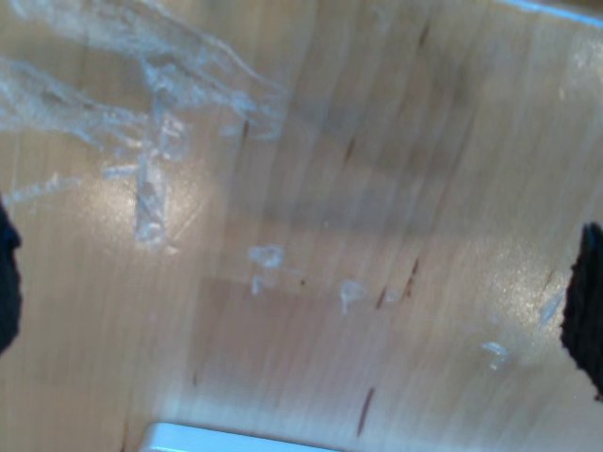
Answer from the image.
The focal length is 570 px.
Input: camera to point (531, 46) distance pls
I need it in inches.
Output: 5.3
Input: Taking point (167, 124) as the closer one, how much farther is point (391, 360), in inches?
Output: 1.3
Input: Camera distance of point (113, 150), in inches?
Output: 5.9
